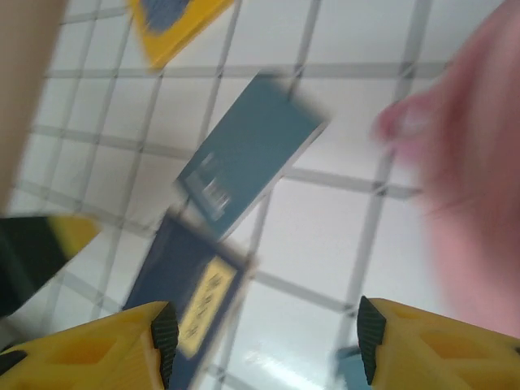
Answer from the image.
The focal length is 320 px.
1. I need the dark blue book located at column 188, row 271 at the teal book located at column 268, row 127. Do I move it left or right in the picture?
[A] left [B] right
B
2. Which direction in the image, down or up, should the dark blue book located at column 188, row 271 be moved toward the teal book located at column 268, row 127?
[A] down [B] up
B
